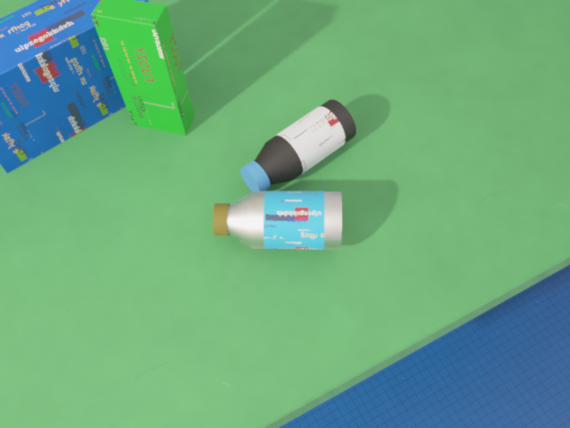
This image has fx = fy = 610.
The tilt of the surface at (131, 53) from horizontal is 90 degrees.
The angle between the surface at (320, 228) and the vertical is 43 degrees.
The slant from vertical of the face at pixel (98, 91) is 0 degrees.
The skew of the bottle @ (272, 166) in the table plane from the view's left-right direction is 39 degrees.
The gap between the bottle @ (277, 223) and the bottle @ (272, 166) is 0.8 cm.
